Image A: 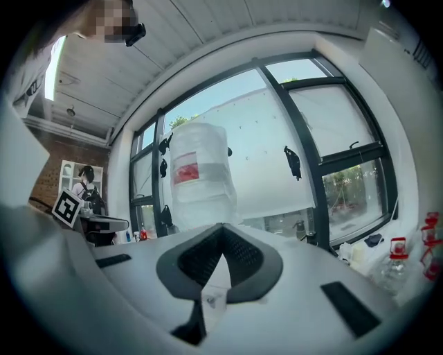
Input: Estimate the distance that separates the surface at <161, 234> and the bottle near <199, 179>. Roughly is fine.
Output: around 1.38 metres
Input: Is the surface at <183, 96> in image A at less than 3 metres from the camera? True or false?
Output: true
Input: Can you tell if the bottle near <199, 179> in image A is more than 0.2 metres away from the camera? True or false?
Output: true
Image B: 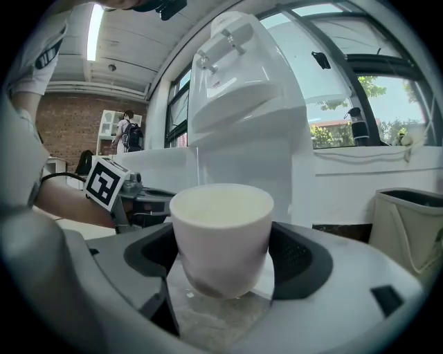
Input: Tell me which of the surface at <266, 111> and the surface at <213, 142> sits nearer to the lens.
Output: the surface at <266, 111>
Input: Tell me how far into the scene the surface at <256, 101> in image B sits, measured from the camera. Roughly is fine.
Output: around 0.15 metres
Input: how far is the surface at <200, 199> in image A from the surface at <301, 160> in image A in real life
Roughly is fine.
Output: around 0.82 metres
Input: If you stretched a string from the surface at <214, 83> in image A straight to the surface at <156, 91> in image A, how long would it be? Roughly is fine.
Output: around 0.99 metres
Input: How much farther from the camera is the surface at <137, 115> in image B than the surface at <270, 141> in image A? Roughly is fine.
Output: 1.49 metres
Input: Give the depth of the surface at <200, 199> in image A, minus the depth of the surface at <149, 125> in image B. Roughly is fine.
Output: -1.86 metres
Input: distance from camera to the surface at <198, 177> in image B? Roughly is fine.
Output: around 0.33 metres
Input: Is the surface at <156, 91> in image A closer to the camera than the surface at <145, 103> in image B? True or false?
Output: true
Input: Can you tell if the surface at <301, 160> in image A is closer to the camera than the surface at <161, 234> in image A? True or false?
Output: true
